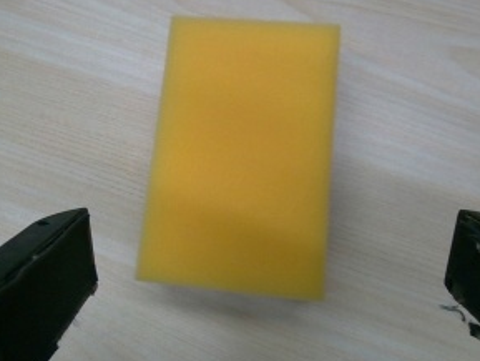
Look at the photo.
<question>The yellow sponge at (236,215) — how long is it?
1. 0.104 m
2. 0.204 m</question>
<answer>1. 0.104 m</answer>
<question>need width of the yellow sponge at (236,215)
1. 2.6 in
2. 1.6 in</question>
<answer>1. 2.6 in</answer>
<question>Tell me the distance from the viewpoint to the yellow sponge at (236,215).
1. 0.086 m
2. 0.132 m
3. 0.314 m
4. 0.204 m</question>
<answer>2. 0.132 m</answer>
